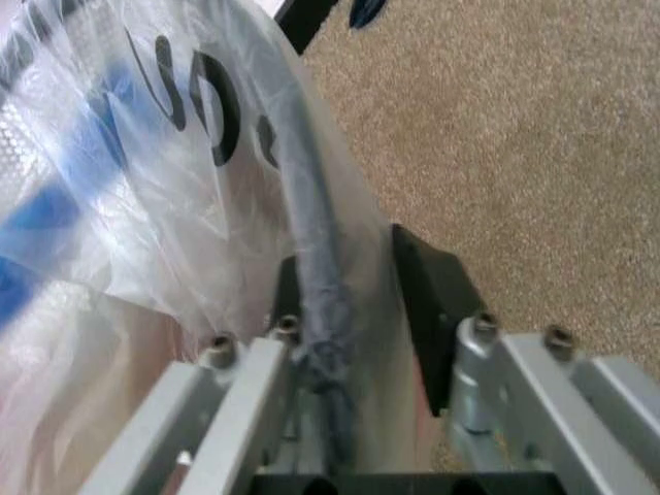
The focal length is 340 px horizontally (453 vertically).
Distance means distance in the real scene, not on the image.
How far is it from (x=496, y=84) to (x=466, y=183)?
69mm

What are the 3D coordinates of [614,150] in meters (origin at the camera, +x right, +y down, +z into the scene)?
(0.205, -0.054, 0.236)

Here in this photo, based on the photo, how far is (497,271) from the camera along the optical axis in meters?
0.272

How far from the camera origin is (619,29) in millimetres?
243

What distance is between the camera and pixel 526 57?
0.908 ft

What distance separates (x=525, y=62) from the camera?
0.908 ft

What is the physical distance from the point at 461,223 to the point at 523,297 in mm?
67

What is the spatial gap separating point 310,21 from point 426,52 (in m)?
0.150

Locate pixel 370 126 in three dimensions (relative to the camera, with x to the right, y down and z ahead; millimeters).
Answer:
(47, -100, 360)

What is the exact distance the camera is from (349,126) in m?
0.377

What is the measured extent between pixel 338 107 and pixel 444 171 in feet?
0.465

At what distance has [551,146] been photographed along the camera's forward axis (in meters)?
0.259

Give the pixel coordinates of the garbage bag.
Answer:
(134, 197)

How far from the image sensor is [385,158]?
347mm

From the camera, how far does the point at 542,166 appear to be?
0.261 metres

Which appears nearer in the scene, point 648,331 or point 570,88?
point 648,331

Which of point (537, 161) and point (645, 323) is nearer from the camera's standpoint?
point (645, 323)

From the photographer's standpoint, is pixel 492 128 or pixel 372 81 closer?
pixel 492 128
